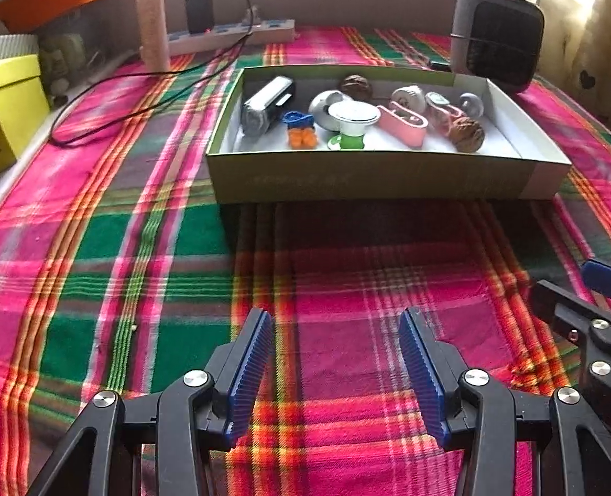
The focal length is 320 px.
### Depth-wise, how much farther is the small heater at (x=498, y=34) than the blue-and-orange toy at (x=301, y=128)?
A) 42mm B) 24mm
A

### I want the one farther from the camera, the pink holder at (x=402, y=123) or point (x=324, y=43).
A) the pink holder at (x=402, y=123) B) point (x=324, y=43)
B

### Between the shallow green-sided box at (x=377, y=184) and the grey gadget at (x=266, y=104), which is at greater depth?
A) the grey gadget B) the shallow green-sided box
A

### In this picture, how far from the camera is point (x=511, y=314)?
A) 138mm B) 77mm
A

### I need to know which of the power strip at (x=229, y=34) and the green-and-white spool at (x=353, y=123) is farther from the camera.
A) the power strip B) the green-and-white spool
A

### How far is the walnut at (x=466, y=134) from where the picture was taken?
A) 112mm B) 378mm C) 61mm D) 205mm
D

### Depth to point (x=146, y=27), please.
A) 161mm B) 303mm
B

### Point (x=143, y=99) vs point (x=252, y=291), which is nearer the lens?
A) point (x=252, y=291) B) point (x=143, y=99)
A

